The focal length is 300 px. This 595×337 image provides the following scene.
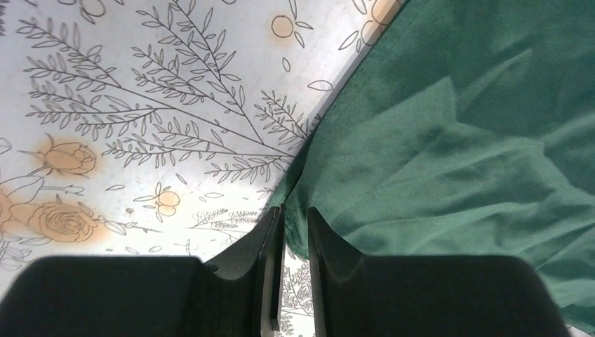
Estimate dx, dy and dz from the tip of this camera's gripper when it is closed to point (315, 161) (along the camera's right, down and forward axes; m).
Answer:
(0.011, -0.024, 0.005)

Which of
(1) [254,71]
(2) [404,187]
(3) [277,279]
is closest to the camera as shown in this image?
(3) [277,279]

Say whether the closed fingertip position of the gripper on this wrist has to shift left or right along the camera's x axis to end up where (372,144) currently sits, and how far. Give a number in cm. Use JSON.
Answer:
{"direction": "right", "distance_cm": 4.0}

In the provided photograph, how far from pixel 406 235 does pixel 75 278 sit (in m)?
0.194

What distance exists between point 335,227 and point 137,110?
0.403 feet

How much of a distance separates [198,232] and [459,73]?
0.512ft

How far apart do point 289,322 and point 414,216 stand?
13.2cm

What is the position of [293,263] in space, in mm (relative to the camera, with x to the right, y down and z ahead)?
(-4, 60, 198)

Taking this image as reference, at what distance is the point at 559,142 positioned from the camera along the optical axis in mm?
177

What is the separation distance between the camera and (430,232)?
201 millimetres

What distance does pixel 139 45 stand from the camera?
111 millimetres

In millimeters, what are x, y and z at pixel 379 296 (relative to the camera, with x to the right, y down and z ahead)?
(9, 13, 32)

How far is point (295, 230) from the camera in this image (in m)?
0.179

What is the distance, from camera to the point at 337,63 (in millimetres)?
129

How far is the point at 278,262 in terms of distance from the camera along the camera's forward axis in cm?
10.5

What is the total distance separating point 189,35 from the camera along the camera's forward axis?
11.2 cm

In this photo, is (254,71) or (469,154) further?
(469,154)

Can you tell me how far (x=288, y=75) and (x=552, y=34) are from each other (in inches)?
4.90

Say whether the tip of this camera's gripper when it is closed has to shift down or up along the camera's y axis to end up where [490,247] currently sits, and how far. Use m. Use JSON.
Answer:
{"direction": "down", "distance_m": 0.037}

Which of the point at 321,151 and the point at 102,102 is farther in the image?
the point at 321,151

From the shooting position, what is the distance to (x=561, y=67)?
14.8 centimetres

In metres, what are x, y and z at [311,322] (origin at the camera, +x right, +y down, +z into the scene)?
(0.010, 0.123, 0.245)

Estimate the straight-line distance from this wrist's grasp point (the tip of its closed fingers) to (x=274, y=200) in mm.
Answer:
19

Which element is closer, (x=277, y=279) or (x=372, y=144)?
(x=277, y=279)

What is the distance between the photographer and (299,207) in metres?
0.169

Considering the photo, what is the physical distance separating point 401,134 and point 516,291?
13.0cm

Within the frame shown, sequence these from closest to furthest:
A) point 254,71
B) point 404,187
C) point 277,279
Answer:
point 277,279 → point 254,71 → point 404,187
